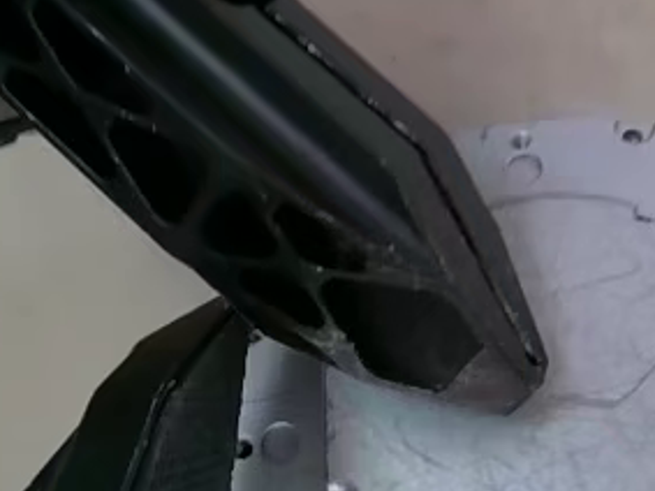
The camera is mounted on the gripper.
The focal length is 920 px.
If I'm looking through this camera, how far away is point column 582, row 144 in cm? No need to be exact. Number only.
12
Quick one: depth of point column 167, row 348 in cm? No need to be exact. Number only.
9
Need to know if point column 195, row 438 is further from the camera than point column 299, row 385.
No
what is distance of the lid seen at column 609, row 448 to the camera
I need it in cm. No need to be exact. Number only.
10
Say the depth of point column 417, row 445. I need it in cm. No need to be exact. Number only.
10
